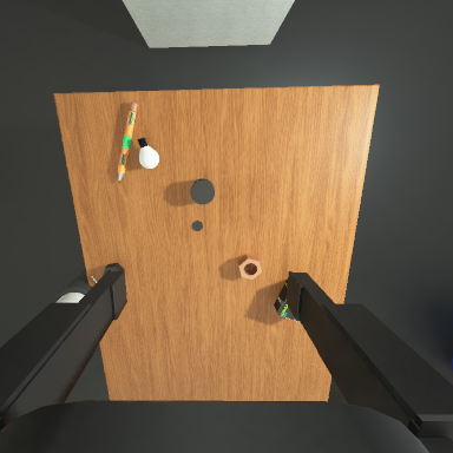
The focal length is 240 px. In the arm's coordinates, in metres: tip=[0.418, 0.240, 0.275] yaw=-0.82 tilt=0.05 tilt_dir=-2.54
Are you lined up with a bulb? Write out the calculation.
Bulb: pixel (148, 155)
Going straight down, the gripper lands at: (207, 204)
Offset right in the picture: about -0.093 m
Offset up in the picture: about 0.084 m
Picture right, in the arm's axes = (cos(yaw), sin(yaw)) = (cos(-0.82), sin(-0.82)) = (0.682, -0.731)
Picture up, in the arm's axes = (-sin(yaw), cos(yaw)) = (0.731, 0.682)
Move = offset right * picture right + offset up * picture up = -0.093 * (0.682, -0.731) + 0.084 * (0.731, 0.682) = (-0.002, 0.125) m
Goal = tip + move = (0.418, 0.240) + (-0.002, 0.125) = (0.416, 0.365) m
Distance to move = sqrt((-0.002)^2 + 0.125^2) = 0.125 m
Lined up (within 0.02 m)? 0.125 >= 0.02, so no
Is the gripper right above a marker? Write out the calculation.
Marker: pixel (126, 139)
Going straight down, the gripper lands at: (207, 204)
Offset right in the picture: about -0.130 m
Offset up in the picture: about 0.108 m
Picture right, in the arm's axes = (cos(yaw), sin(yaw)) = (cos(-0.82), sin(-0.82)) = (0.682, -0.731)
Picture up, in the arm's axes = (-sin(yaw), cos(yaw)) = (0.731, 0.682)
Move = offset right * picture right + offset up * picture up = -0.130 * (0.682, -0.731) + 0.108 * (0.731, 0.682) = (-0.010, 0.169) m
Goal = tip + move = (0.418, 0.240) + (-0.010, 0.169) = (0.408, 0.409) m
Distance to move = sqrt((-0.010)^2 + 0.169^2) = 0.169 m
Lined up (within 0.02 m)? 0.169 >= 0.02, so no
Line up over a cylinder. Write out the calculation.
Cylinder: pixel (202, 191)
Going straight down, the gripper lands at: (207, 204)
Offset right in the picture: about -0.009 m
Offset up in the picture: about 0.027 m
Picture right, in the arm's axes = (cos(yaw), sin(yaw)) = (cos(-0.82), sin(-0.82)) = (0.682, -0.731)
Picture up, in the arm's axes = (-sin(yaw), cos(yaw)) = (0.731, 0.682)
Move = offset right * picture right + offset up * picture up = -0.009 * (0.682, -0.731) + 0.027 * (0.731, 0.682) = (0.014, 0.025) m
Goal = tip + move = (0.418, 0.240) + (0.014, 0.025) = (0.432, 0.265) m
Distance to move = sqrt(0.014^2 + 0.025^2) = 0.029 m
Lined up before moving (within 0.02 m)? 0.029 >= 0.02, so no
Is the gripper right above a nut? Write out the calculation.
Nut: pixel (251, 271)
Going straight down, the gripper lands at: (207, 204)
Offset right in the picture: about 0.083 m
Offset up in the picture: about -0.128 m
Picture right, in the arm's axes = (cos(yaw), sin(yaw)) = (cos(-0.82), sin(-0.82)) = (0.682, -0.731)
Picture up, in the arm's axes = (-sin(yaw), cos(yaw)) = (0.731, 0.682)
Move = offset right * picture right + offset up * picture up = 0.083 * (0.682, -0.731) + (-0.128) * (0.731, 0.682) = (-0.037, -0.148) m
Goal = tip + move = (0.418, 0.240) + (-0.037, -0.148) = (0.381, 0.092) m
Distance to move = sqrt((-0.037)^2 + (-0.148)^2) = 0.153 m
Lined up (within 0.02 m)? 0.153 >= 0.02, so no
